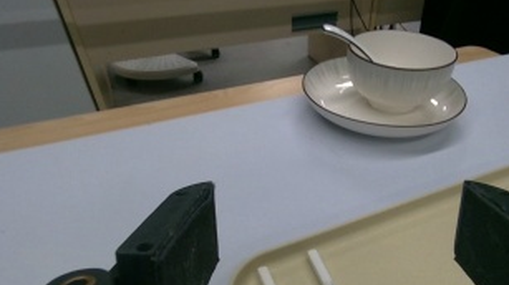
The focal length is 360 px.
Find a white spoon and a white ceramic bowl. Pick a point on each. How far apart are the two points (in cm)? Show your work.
White spoon: at (330, 30), depth ≈ 36.9 cm
White ceramic bowl: at (400, 80), depth ≈ 34.3 cm
Gap across the image ≈ 8.7 cm
Depth gap = 36.9 - 34.3 = 2.6 cm
Distance = sqrt(gap across the image^2 + depth gap^2) = sqrt(8.7^2 + 2.6^2) = 9.1 cm
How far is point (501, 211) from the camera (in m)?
0.082
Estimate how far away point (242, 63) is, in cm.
199.3
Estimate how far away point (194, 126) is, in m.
0.386
